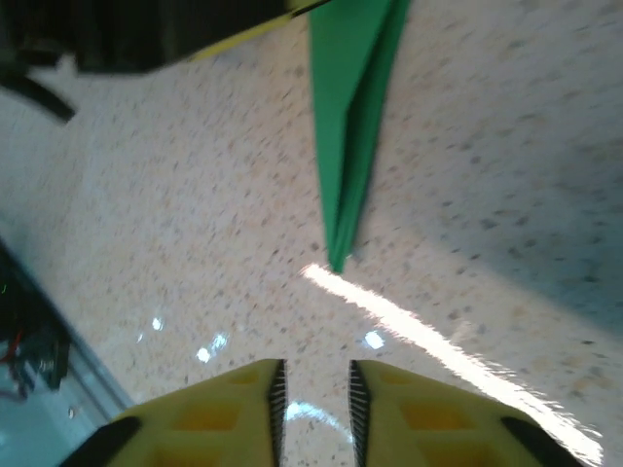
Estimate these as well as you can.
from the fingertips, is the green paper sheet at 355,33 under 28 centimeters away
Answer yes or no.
yes

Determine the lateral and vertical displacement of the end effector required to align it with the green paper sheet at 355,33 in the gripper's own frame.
right: 1.4 centimeters; up: 7.8 centimeters

